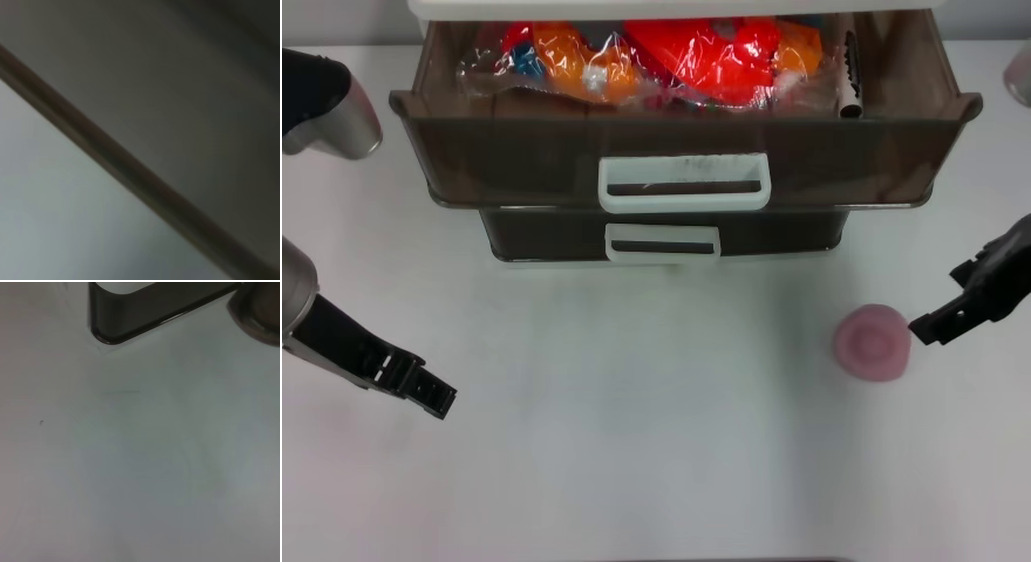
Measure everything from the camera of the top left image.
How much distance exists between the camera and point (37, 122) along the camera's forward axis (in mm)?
354

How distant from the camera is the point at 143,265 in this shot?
338 millimetres

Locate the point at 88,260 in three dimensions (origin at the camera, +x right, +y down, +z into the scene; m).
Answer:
(-0.024, 0.057, 0.338)

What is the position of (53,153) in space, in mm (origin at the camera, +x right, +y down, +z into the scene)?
(-42, 6, 350)

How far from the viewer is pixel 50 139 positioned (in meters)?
0.352

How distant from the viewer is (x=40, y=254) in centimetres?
33.8

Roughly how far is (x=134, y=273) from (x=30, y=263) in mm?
49

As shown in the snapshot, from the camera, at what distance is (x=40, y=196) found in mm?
345

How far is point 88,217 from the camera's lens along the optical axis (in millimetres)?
343

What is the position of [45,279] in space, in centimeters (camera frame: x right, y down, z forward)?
(-4.4, 6.6, 33.6)

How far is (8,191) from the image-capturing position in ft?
1.133

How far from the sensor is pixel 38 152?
350 mm

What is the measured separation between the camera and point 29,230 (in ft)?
1.118
